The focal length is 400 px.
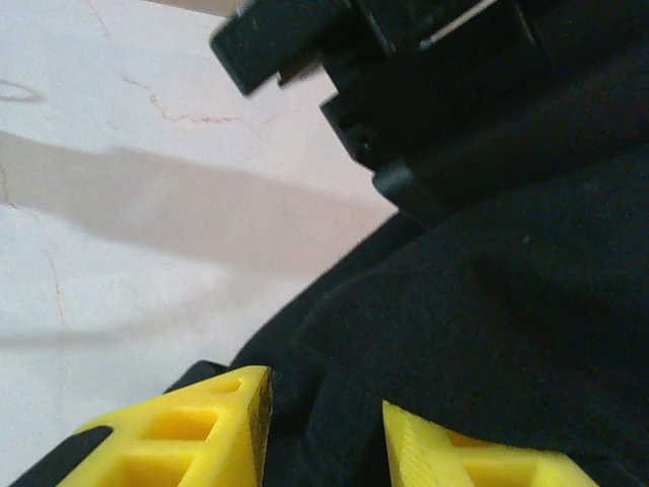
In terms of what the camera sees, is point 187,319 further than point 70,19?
No

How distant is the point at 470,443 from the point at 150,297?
0.30 m

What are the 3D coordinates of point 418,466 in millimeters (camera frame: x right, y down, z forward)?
(15, 35, 63)

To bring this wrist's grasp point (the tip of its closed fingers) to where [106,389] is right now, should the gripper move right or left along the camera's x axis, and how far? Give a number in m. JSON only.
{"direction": "left", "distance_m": 0.148}

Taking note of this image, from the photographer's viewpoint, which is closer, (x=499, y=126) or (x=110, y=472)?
(x=110, y=472)

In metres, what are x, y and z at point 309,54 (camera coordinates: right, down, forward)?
(-0.002, -0.029, 0.061)

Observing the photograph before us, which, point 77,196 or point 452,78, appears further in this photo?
point 77,196

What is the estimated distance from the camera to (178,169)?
38.4 cm

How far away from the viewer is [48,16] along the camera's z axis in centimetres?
41.6

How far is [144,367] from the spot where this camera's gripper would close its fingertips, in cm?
23.7

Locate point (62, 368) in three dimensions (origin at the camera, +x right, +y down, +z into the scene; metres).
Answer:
(-0.174, 0.084, 0.265)

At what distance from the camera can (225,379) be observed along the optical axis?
0.08 metres

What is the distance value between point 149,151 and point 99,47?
5.85 inches

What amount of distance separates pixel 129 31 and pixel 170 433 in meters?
0.51

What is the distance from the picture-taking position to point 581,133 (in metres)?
0.07

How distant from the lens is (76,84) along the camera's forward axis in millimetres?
387

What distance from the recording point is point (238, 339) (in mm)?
323

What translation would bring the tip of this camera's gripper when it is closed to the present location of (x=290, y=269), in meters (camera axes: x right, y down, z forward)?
(-0.032, -0.009, 0.284)

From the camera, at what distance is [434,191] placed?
0.08 m

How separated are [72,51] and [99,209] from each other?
19.8 centimetres

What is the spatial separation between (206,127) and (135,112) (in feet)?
0.23

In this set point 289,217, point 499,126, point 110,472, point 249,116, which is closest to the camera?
point 110,472

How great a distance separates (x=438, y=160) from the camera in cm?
8.2

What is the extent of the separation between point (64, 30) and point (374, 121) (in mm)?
476

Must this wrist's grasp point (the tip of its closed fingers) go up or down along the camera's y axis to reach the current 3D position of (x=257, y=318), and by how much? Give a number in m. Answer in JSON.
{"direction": "down", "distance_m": 0.030}

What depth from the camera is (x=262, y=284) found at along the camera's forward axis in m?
0.36

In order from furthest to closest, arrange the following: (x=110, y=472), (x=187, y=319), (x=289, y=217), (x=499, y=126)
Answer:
(x=289, y=217)
(x=187, y=319)
(x=499, y=126)
(x=110, y=472)
